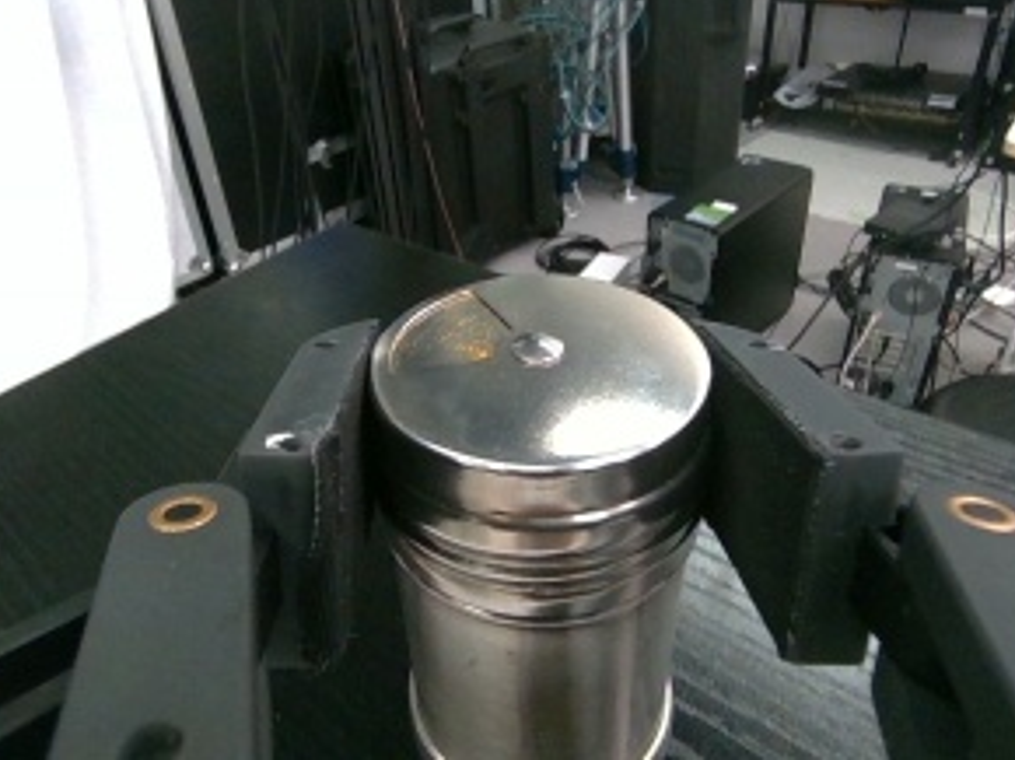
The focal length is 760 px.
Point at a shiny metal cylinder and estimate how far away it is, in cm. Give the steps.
Location: (540, 372)
Edges: (390, 518), (694, 518)
Size in the image = 694 - 390 = 304 px
Physical size: about 3.2 cm
Depth = focal length * physical size / size in the image = 760 * 3.2 / 304 = 8.0 cm
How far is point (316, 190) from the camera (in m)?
2.069
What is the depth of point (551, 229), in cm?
219.7
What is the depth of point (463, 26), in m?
1.985
